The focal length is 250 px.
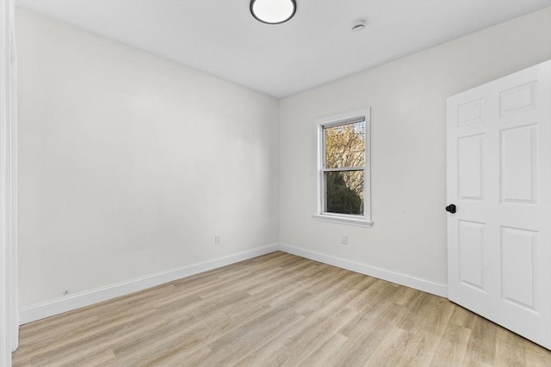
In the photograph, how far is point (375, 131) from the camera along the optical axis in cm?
320

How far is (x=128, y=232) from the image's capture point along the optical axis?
2.71m

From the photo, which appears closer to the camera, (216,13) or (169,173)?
(216,13)

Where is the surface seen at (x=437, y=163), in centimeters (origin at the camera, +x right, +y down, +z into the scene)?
(176, -21, 270)

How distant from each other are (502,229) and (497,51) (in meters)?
1.66

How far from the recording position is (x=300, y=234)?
407cm

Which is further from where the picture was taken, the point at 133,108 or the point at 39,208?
the point at 133,108

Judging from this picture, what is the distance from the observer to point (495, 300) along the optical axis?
6.95ft

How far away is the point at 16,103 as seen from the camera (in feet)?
6.65

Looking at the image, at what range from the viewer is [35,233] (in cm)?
218

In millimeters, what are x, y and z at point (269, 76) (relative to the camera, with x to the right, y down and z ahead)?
(-78, -1500, 3482)

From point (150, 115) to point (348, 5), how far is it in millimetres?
2311

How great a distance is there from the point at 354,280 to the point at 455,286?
1.02 meters

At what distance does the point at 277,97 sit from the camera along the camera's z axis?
14.3 ft

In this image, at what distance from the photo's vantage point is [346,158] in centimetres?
367

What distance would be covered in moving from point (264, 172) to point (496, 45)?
3.12 m

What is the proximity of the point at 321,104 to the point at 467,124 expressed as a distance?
193 centimetres

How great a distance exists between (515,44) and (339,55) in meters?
1.58

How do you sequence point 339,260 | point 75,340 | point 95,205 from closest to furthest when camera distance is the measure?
1. point 75,340
2. point 95,205
3. point 339,260

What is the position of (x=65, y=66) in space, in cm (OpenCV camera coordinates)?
(-197, -109, 233)

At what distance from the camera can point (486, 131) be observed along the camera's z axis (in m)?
2.19

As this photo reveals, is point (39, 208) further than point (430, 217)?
No

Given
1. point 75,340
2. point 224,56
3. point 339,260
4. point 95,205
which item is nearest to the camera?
point 75,340
